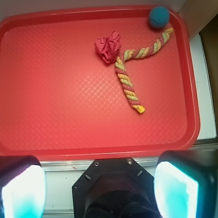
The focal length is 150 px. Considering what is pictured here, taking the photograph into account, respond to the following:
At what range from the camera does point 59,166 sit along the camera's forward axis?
0.889ft

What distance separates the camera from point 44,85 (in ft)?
0.936

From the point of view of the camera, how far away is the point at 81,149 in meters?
0.275

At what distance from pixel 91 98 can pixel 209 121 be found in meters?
0.237

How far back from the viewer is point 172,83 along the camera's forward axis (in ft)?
0.994

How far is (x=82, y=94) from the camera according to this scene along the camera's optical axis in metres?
0.288

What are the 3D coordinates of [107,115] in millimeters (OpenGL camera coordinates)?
(-2, -13, -287)

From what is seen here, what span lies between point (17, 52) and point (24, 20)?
0.244ft

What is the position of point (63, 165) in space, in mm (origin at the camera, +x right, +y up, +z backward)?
(-85, -106, -272)

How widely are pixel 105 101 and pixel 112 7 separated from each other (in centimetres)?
19.2

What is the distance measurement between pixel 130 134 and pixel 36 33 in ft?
0.933

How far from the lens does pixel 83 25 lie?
11.97 inches

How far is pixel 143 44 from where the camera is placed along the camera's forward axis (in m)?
0.307

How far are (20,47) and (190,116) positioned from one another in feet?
1.205

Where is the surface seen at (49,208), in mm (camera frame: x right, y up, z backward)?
(-111, -188, -262)

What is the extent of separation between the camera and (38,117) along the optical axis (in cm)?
27.8

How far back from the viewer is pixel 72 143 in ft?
0.906

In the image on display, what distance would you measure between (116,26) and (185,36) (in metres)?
0.139
